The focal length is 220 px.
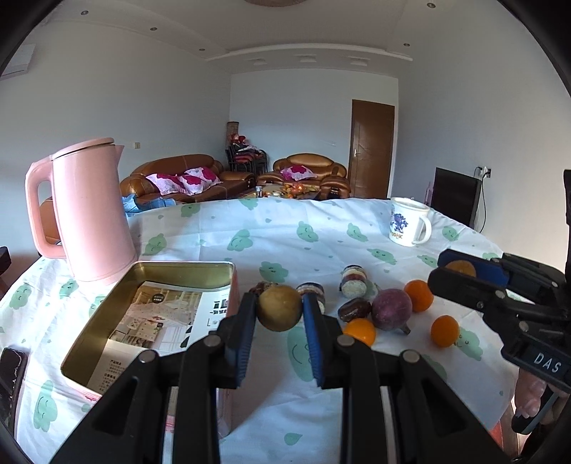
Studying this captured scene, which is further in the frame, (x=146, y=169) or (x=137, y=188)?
(x=146, y=169)

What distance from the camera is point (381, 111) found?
11.200ft

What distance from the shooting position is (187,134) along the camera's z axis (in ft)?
10.084

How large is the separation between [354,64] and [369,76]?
497 mm

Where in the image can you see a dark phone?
(11, 375)

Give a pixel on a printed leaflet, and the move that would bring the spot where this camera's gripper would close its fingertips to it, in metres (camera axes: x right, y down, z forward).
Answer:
(150, 318), offset (-0.159, 0.056, 0.094)

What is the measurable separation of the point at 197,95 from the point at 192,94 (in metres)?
0.134

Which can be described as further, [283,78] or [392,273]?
[283,78]

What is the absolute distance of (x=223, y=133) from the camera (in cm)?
409.4

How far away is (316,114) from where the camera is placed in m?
3.766

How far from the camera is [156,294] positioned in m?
0.263

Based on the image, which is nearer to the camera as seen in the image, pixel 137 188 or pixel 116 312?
pixel 116 312

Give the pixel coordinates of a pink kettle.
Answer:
(89, 211)

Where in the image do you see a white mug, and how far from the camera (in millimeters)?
(407,223), 423 millimeters

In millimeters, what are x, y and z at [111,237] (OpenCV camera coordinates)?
(-267, -11, 271)

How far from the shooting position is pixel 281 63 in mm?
3219

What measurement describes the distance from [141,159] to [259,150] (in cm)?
250.6

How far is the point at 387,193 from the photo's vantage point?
4.067m

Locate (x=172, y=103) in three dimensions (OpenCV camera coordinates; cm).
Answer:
(-164.1, -216.7, 255.7)

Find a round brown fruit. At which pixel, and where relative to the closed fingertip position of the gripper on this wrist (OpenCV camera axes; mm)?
(279, 308), offset (0, -2, -22)

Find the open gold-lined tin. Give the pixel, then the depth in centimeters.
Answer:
(107, 314), 18.1 centimeters

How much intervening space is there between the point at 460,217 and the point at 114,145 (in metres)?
1.890

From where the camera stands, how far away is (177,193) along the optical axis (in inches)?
84.37
